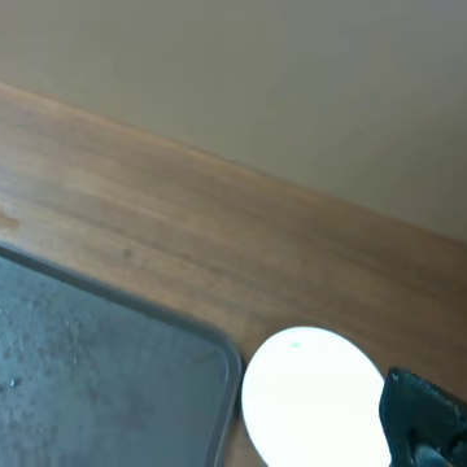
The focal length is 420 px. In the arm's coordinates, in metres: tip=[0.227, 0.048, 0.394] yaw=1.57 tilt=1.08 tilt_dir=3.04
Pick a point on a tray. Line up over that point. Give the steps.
Tray: at (109, 376)
Going straight down, the gripper lands: below the picture
Gap right in the picture ≈ -0.008 m
Gap up in the picture ≈ 0.130 m
Picture right, in the arm's axes = (cos(yaw), sin(yaw)) = (cos(1.57), sin(1.57)) = (0.001, 1.000)
Picture up, in the arm's axes = (-sin(yaw), cos(yaw)) = (-1.000, 0.001)
Move = gap right · picture right + gap up · picture up = -0.008 · (0.001, 1.000) + 0.130 · (-1.000, 0.001) = (-0.130, -0.008) m
Goal = tip + move = (0.227, 0.048) + (-0.130, -0.008) = (0.097, 0.040) m
Length of the move = √((-0.130)² + (-0.008)²) = 0.130 m
Lined up before moving (within 0.02 m)? 0.130 ≥ 0.02, so no
